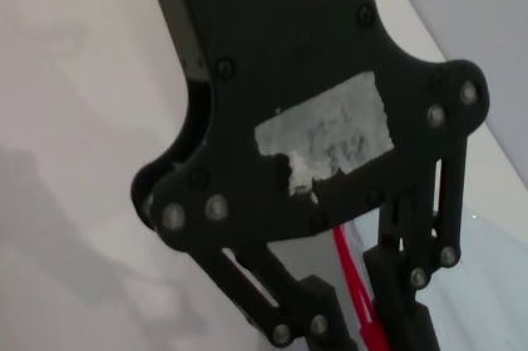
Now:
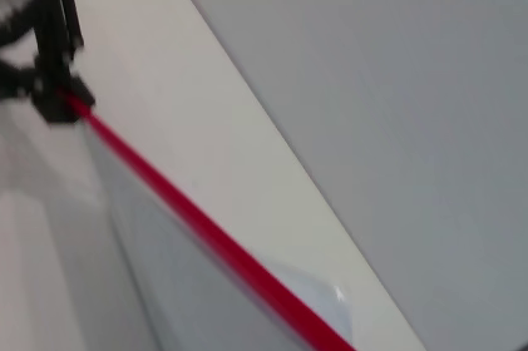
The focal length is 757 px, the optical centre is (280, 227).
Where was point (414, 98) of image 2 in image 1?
out of view
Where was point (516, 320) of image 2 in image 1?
out of view
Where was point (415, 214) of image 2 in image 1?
out of view
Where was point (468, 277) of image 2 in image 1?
out of view
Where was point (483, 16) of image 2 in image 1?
out of view
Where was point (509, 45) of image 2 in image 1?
out of view
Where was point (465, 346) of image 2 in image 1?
out of view
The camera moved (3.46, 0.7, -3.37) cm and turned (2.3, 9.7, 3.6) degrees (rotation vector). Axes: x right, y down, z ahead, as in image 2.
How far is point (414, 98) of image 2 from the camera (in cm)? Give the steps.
In image 1: out of view, so can't triangulate
Depth ≈ 47.1 cm
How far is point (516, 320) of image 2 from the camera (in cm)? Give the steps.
In image 1: out of view, so can't triangulate
Depth ≈ 44.7 cm
